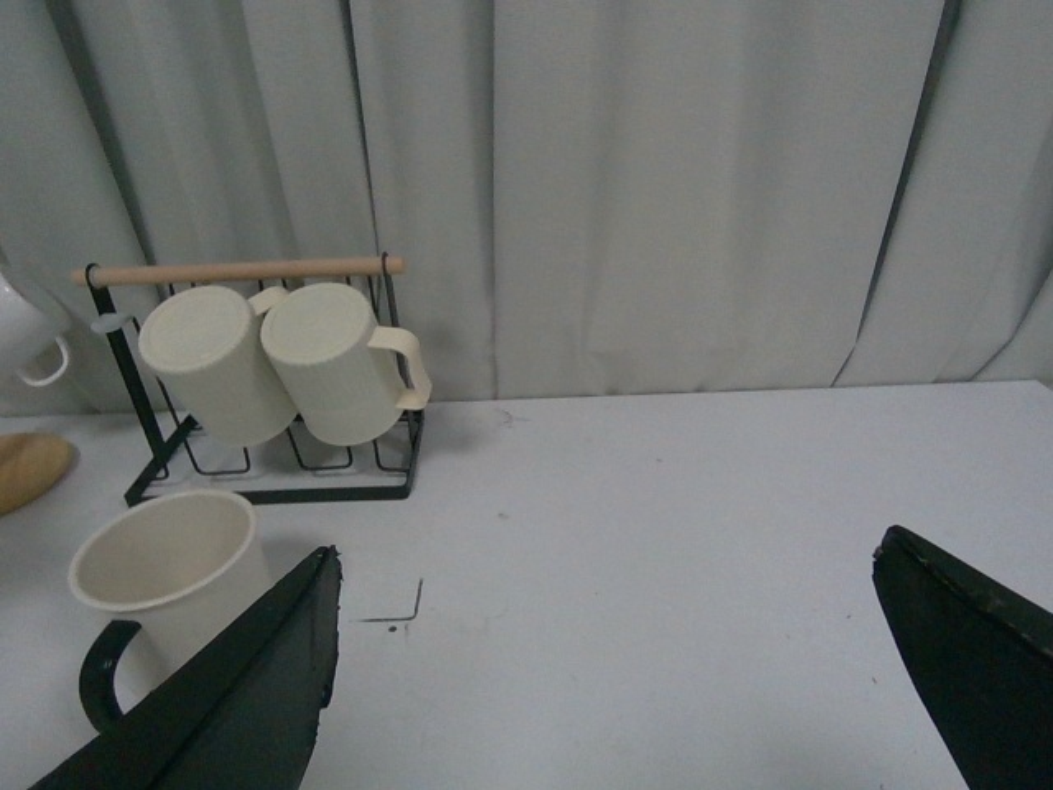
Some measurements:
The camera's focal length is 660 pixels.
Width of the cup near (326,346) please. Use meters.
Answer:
Something like 0.086 meters.
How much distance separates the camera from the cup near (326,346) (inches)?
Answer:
About 16.8 inches from the camera.
